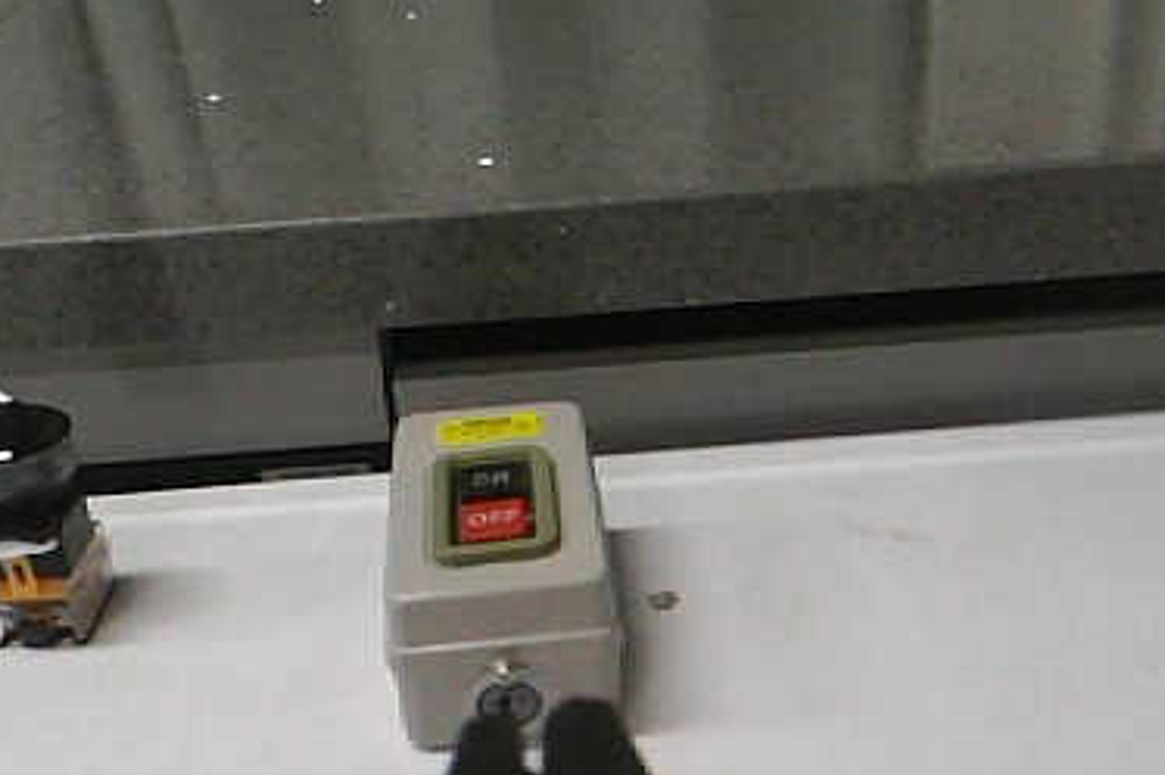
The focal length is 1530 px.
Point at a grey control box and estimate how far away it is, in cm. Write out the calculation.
Position in the image: (496, 564)
Edge pixels: (384, 583), (607, 564)
Apparent size = √((607 − 384)² + (583 − 564)²) = 224 px
True size ≈ 5.6 cm
Depth = focal length × true size / apparent size = 1530 × 5.6 / 224 = 38.2 cm
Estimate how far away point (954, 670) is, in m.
0.41
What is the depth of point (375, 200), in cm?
50.1
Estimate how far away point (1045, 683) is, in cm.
40.5
